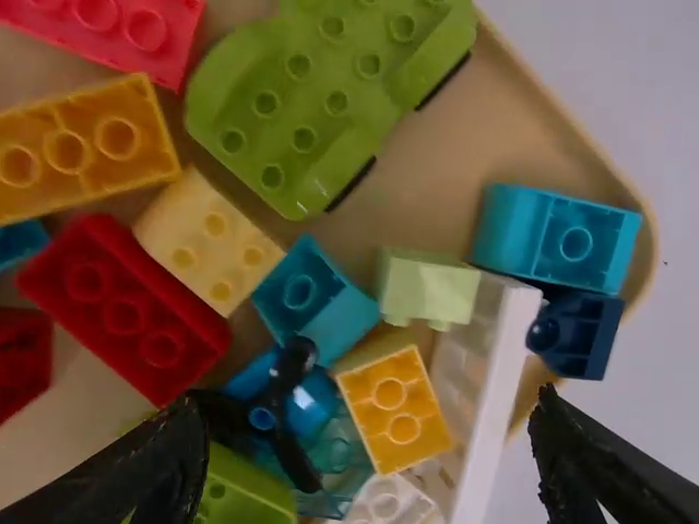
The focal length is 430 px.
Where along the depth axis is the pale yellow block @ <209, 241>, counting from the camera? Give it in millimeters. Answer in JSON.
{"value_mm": 147}
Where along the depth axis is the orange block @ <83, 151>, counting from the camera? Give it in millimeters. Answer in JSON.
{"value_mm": 137}
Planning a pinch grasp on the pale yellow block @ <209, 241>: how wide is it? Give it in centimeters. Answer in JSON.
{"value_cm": 3.2}
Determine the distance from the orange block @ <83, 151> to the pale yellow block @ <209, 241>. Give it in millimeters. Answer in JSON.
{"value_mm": 49}
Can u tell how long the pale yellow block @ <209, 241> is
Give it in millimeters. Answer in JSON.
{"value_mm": 45}
